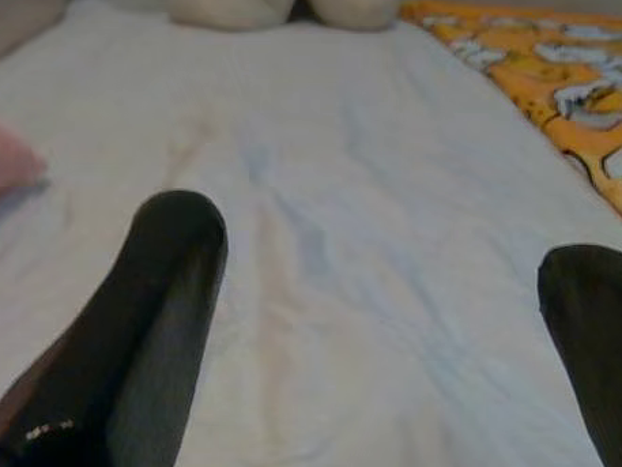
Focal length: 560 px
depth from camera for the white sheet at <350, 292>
41.6 centimeters
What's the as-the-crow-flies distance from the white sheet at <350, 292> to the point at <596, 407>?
33.2 centimeters
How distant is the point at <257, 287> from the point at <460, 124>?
42.9 centimeters
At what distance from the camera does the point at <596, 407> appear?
8.4 centimeters
